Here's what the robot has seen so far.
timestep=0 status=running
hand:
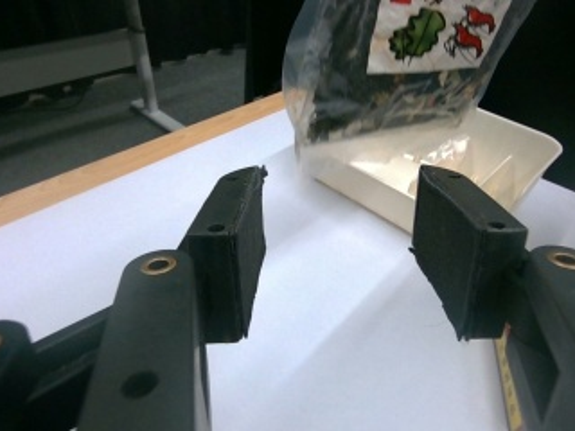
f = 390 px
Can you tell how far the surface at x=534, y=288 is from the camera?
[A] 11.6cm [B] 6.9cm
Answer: B
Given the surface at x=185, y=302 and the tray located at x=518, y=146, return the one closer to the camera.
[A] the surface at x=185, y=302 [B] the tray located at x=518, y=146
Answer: A
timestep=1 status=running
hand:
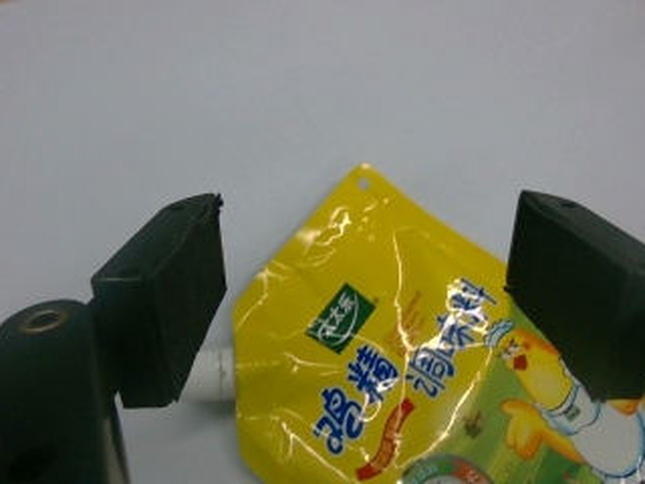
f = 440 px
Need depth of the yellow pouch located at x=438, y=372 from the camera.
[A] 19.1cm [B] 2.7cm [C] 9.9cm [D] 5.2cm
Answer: A
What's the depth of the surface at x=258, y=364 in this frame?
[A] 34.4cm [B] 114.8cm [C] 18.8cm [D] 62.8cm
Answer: C
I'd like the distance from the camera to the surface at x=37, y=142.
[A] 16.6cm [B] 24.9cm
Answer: B
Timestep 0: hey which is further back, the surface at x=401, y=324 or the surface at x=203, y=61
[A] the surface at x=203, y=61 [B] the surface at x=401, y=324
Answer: A
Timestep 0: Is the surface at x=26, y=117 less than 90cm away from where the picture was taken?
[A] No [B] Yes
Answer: A
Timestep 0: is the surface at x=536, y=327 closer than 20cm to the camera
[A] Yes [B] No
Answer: A
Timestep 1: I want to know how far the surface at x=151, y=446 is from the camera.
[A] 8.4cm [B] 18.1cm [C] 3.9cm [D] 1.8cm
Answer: B
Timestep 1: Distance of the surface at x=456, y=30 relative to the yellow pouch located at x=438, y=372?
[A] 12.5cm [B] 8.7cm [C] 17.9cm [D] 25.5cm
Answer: D
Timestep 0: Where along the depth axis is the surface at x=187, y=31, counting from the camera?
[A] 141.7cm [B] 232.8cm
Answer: B
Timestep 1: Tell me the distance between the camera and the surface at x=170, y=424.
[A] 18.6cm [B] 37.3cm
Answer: A
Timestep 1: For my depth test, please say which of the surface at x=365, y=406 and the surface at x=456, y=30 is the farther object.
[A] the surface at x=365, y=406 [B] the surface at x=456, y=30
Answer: B
